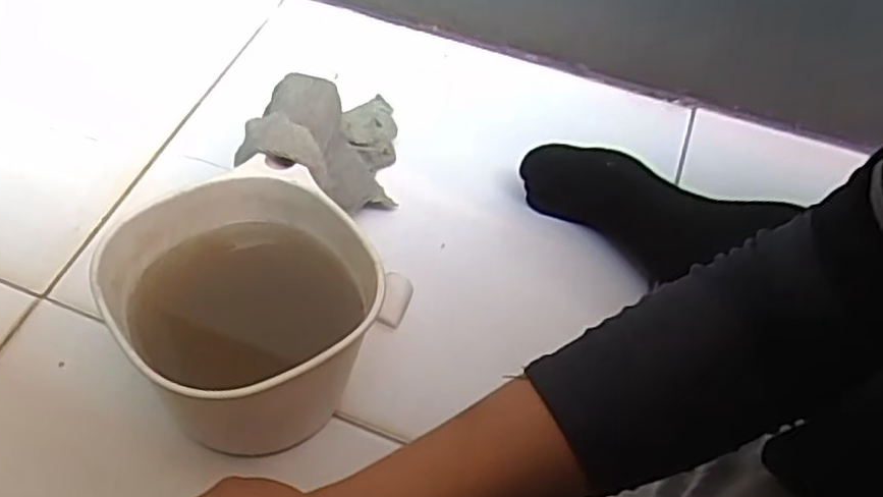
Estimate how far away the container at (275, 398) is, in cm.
43.7
